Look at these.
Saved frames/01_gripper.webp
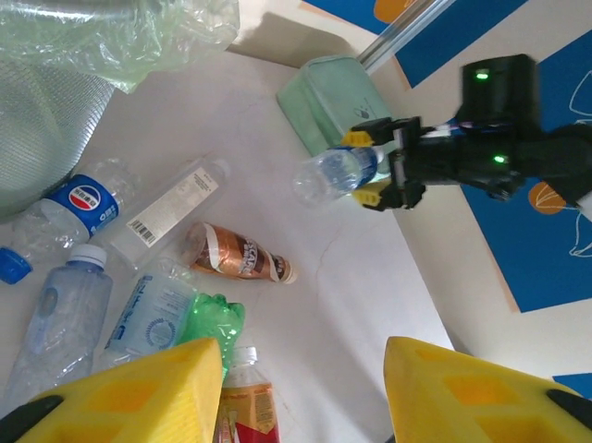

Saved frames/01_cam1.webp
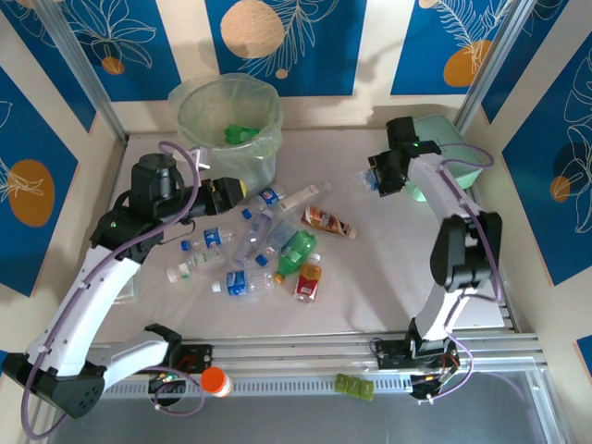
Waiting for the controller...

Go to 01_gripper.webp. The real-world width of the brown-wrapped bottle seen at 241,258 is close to fifty millimetres.
